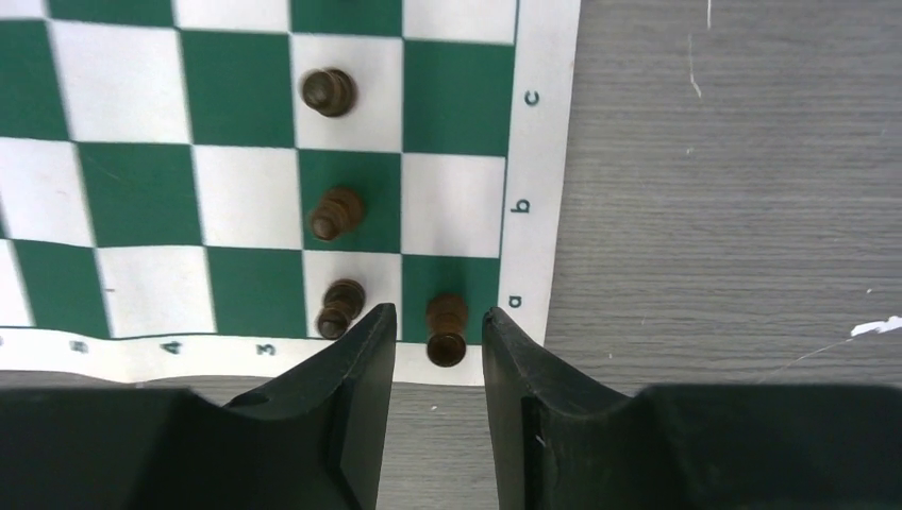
What advance is still needed to bring the fingertips level with the pawn seen at column 446, row 310? Measure in centimetres. Reply in plain English.
The pawn seen at column 446, row 310 lies ahead of the gripper tips, along the gripper axis, by 1.2 cm.
What is the lateral distance, with direction, from the gripper tips to the pawn seen at column 446, row 310? Measure in centimetres. Reply in plain English.
In the left-right direction, the pawn seen at column 446, row 310 is displaced from the claw by 0.3 cm right.
